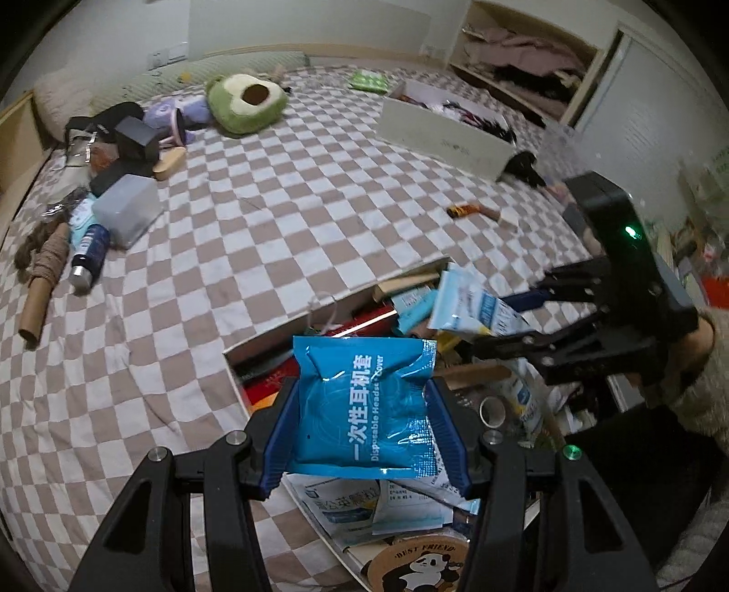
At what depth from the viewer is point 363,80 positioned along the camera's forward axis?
696 millimetres

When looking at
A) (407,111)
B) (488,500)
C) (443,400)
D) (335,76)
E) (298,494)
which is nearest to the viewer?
(488,500)

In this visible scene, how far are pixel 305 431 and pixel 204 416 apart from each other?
0.597ft

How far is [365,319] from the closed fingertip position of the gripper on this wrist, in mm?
133

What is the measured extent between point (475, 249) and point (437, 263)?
140mm

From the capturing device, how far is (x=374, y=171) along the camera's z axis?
482 mm

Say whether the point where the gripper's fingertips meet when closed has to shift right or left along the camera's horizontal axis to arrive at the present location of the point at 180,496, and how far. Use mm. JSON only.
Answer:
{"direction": "left", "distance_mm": 53}

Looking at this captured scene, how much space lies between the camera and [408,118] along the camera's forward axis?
0.496 m

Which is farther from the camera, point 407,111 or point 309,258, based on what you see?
point 407,111

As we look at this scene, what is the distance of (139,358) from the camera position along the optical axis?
233 mm

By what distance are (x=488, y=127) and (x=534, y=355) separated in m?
0.643

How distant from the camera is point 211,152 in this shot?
17.52 inches

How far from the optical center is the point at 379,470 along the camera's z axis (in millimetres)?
97

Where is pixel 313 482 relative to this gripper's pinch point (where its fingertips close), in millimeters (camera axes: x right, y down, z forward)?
(-38, 99, 57)

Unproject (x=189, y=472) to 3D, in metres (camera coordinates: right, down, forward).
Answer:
(-0.050, 0.047, 0.060)

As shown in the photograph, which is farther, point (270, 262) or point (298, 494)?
point (270, 262)

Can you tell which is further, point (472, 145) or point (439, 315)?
point (472, 145)

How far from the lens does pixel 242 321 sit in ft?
0.947

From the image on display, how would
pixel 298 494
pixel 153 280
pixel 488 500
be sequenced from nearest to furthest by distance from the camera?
pixel 488 500 < pixel 298 494 < pixel 153 280

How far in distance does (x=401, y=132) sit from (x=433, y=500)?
65.5cm

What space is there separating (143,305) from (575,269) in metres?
0.467

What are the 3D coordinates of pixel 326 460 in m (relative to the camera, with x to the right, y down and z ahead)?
(-0.014, 0.059, 0.099)

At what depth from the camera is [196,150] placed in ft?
1.459

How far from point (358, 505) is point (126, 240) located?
1.470 ft

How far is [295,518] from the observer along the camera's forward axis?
196 mm

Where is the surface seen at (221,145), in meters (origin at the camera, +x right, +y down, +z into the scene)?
(-0.296, -0.354, 0.460)

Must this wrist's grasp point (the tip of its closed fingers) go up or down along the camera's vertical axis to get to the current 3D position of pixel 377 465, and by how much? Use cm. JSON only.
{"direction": "down", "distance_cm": 2.5}
